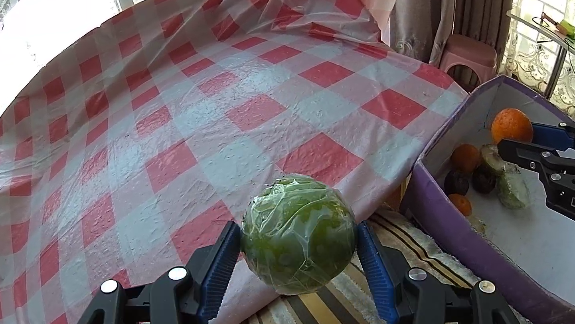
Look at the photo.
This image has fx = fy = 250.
Question: Taking min over x of the image's centre point and the dark fruit seen at column 456, row 182, which would be picked, the centre or the object?
Answer: the centre

Question: If the image were rotated 180 degrees, which side would the red-checked cloth seen at column 145, row 139 be on, right or left?
Answer: right

Question: Approaching the green fruit seen at column 298, row 229 to sweep it over to the orange fruit seen at column 507, row 124: come at it from the left or right, in camera terms?
Answer: left

Question: If the dark fruit seen at column 456, row 182 shifted slightly left in the frame, would the horizontal distance between the dark fruit seen at column 456, row 182 and the green fruit seen at column 298, row 229 shrink?
Answer: yes

Question: Assuming x increases rightward, does the red-checked cloth seen at column 145, row 139 have a larger x-coordinate than the image's centre pixel?
Answer: no

Question: Reading the picture as a north-up map, is the orange fruit seen at column 507, row 124 further south than the green fruit seen at column 298, row 229?
Answer: no

